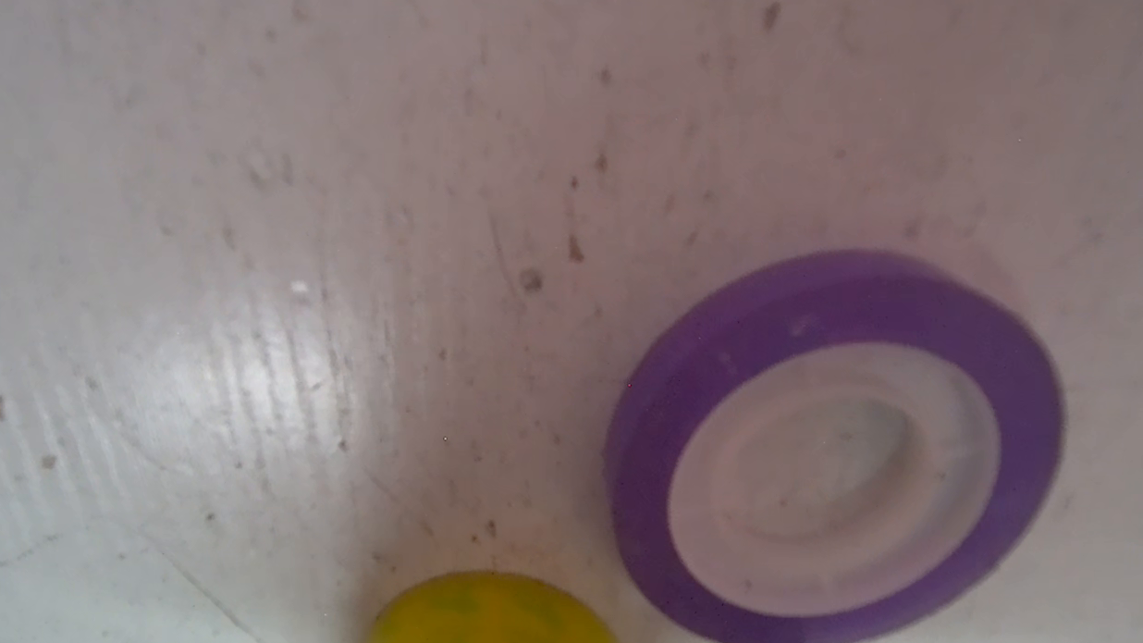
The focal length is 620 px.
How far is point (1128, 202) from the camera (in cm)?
7.0
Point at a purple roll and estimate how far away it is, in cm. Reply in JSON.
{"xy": [837, 435], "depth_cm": 8.4}
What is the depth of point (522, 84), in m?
0.066
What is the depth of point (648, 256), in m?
0.074
